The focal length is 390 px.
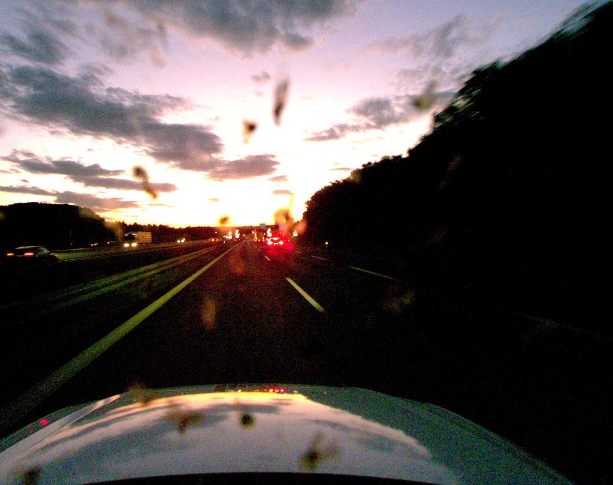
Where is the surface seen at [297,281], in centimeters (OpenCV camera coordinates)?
(-31, 133, 1357)

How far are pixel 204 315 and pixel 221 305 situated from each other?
3.86 ft

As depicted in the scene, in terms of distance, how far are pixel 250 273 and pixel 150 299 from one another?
7083mm

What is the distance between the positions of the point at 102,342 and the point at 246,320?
2559 mm

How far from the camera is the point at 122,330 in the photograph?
20.2 feet

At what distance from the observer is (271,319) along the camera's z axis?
7.30 m

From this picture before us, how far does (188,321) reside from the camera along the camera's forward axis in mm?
6977

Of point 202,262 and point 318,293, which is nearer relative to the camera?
point 318,293

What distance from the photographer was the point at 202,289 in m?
11.3

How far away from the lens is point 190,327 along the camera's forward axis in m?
6.42

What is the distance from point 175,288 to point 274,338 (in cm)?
651

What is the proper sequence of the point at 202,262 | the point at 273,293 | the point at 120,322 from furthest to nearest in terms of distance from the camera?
the point at 202,262 > the point at 273,293 > the point at 120,322

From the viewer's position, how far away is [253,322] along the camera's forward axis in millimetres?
6976

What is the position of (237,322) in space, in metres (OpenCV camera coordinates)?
(-1.22, 1.42, 6.90)

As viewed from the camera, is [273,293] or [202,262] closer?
[273,293]

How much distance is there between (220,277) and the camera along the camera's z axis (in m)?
14.9

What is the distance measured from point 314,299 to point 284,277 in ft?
18.0

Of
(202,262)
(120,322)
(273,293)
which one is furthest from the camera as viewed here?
(202,262)

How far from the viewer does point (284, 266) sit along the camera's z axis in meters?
19.8

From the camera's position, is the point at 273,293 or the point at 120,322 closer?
the point at 120,322

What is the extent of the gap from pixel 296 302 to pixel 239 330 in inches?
114

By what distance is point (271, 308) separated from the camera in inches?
333

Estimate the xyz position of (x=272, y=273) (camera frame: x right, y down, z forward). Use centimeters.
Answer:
(-143, 133, 1641)
